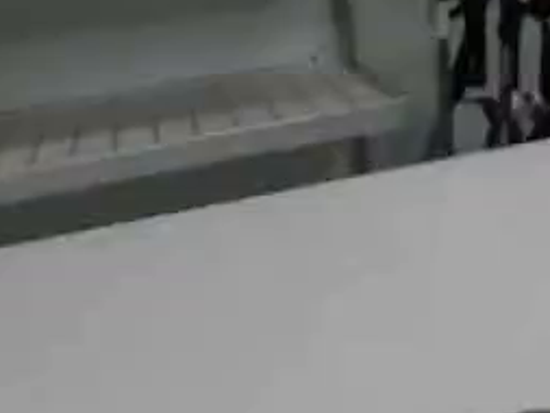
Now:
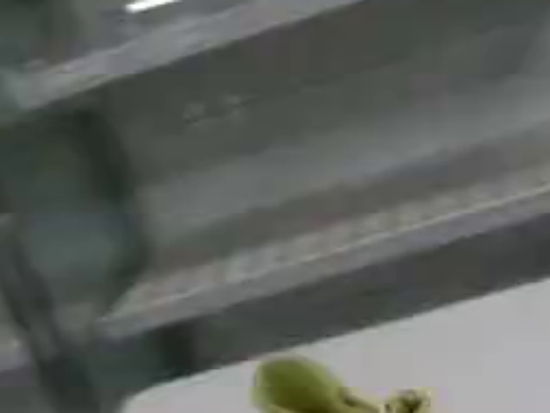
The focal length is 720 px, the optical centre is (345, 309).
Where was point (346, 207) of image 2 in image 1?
[69, 124]
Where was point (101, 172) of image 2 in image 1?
out of view
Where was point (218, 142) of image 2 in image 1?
out of view
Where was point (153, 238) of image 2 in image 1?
out of view
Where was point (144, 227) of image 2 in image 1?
out of view
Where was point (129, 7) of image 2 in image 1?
out of view
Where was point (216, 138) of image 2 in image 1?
out of view
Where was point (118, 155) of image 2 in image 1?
out of view
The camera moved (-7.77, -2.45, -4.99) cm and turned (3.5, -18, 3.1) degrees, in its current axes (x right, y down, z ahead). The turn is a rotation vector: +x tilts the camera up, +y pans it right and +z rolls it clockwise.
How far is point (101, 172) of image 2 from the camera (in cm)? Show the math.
Match in image 1: out of view, so can't triangulate
Estimated depth ≈ 136.5 cm
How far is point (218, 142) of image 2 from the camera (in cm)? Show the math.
Match in image 1: out of view, so can't triangulate
Estimated depth ≈ 137.8 cm
